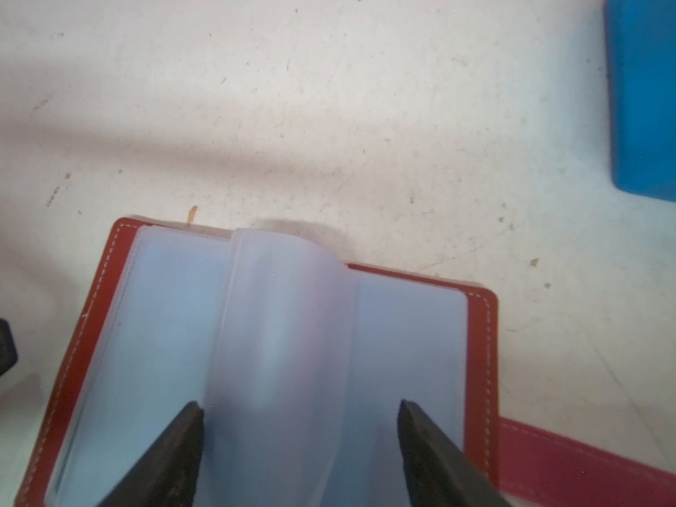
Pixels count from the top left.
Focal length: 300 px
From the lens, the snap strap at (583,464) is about 11.6 centimetres away.
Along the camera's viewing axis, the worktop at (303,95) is 14.8 centimetres out.
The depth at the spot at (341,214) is 13.2 centimetres.
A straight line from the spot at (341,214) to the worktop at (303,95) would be 6.3 centimetres long.
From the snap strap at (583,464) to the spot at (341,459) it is 8.3 centimetres.
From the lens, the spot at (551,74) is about 16.2 centimetres away.
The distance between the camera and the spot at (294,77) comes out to 15.0 centimetres.
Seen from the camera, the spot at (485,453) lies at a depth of 11.2 centimetres.
